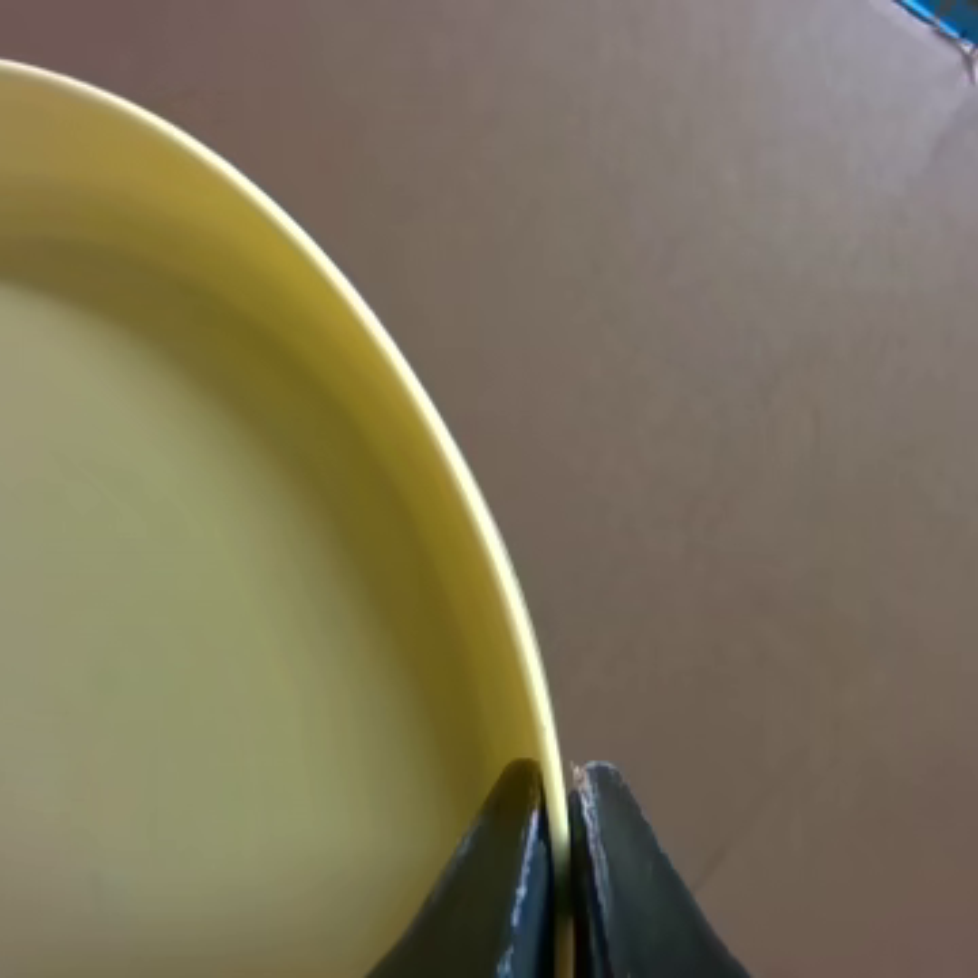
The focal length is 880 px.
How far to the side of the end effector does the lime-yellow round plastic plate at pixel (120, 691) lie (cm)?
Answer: Should be 6.8 cm left.
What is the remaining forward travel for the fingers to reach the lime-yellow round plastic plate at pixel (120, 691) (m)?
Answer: 0.039 m from the fingertips.
